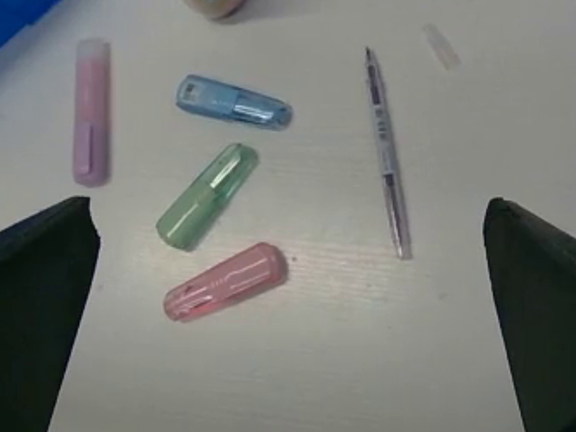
Please work out how wide the pink stick located at (225, 280) is.
A. 6.1 centimetres
B. 8.9 centimetres
C. 4.1 centimetres
D. 2.8 centimetres
D.
how long is the pink stick located at (225, 280)
A. 8.9 centimetres
B. 17.5 centimetres
A.
